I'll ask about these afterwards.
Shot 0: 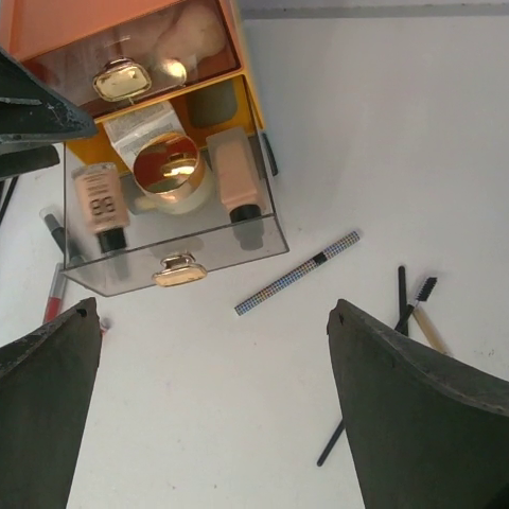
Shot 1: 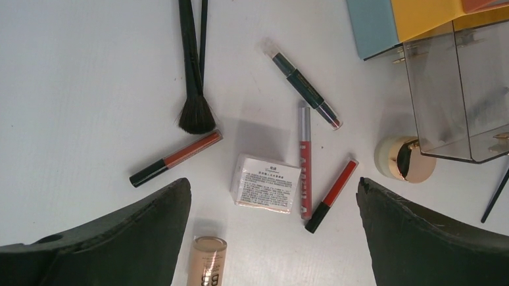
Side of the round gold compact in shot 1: right.
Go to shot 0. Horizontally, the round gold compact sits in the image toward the left.
